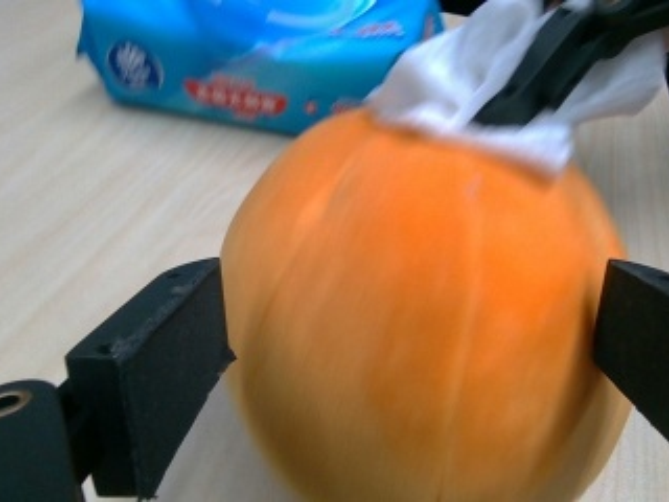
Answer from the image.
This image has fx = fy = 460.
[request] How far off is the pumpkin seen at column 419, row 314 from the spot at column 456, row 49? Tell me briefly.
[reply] Around 73 millimeters.
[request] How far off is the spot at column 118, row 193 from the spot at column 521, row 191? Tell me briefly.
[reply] Around 208 millimeters.
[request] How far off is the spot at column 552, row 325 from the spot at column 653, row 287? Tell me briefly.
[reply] Around 18 millimeters.
